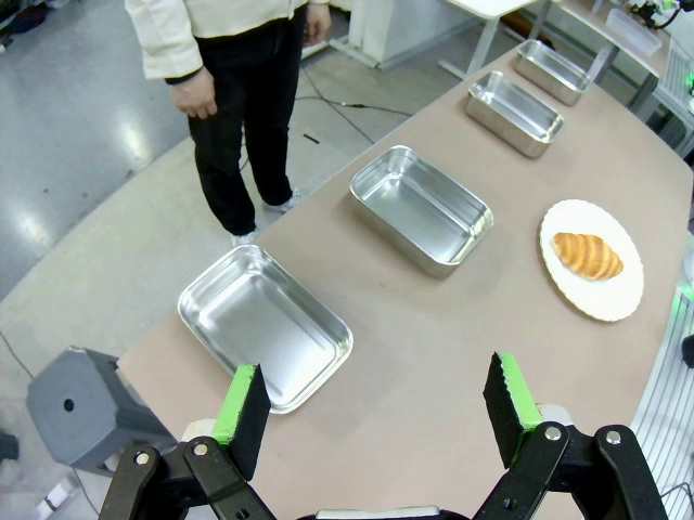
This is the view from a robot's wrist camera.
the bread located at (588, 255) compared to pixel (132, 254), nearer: The bread located at (588, 255).
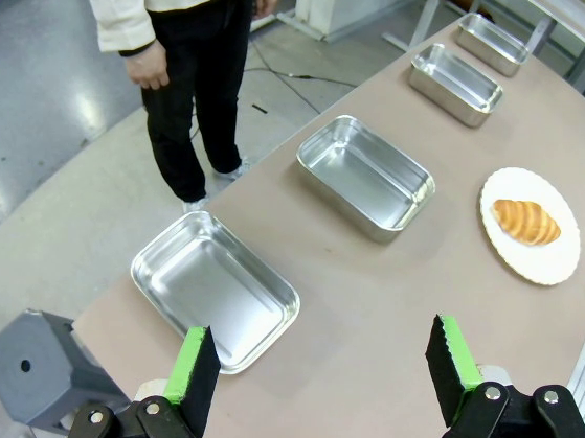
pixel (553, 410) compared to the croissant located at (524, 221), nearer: Pixel (553, 410).
